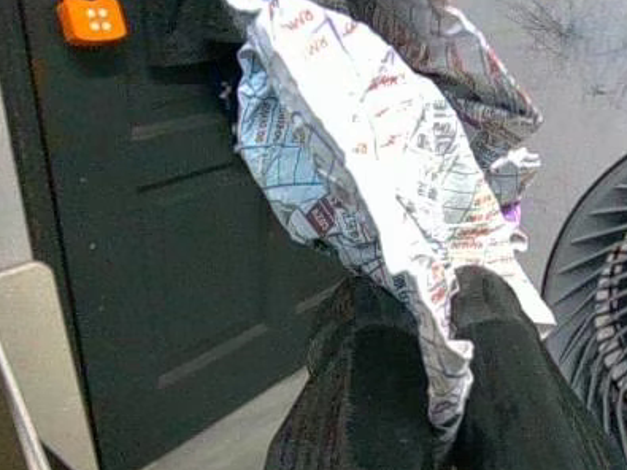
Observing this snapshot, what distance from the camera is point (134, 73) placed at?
2.808ft

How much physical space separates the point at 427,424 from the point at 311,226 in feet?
0.138

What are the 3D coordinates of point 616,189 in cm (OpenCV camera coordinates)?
(18.4, -2.7, 38.0)

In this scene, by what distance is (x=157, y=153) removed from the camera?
0.919m

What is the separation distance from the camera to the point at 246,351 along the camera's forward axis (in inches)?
46.25

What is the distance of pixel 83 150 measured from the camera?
0.841 metres

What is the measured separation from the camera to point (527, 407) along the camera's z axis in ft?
0.200

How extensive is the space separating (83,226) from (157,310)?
0.188m

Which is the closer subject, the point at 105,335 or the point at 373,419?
the point at 373,419

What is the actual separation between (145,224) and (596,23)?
2.612ft

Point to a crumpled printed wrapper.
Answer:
(369, 118)

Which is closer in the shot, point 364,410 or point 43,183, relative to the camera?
point 364,410

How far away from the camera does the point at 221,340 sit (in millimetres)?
1118

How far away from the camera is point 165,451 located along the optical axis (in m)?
1.102

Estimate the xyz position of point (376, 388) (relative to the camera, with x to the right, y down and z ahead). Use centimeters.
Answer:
(0.6, 1.5, 6.4)

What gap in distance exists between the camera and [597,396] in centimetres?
41.5

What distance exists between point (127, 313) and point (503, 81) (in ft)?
2.982

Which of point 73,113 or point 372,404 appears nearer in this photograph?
point 372,404
